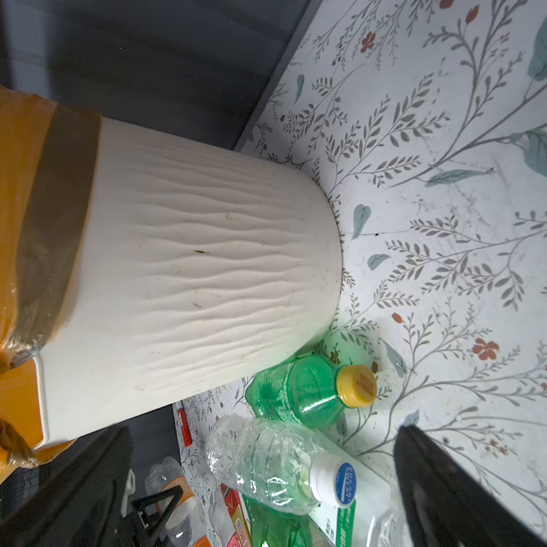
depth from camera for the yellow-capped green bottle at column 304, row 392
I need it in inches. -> 10.8 inches
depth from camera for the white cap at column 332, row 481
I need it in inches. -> 8.5 inches
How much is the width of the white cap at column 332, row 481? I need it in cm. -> 3.5 centimeters
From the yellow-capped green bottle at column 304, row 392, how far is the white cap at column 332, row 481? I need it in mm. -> 70 millimeters
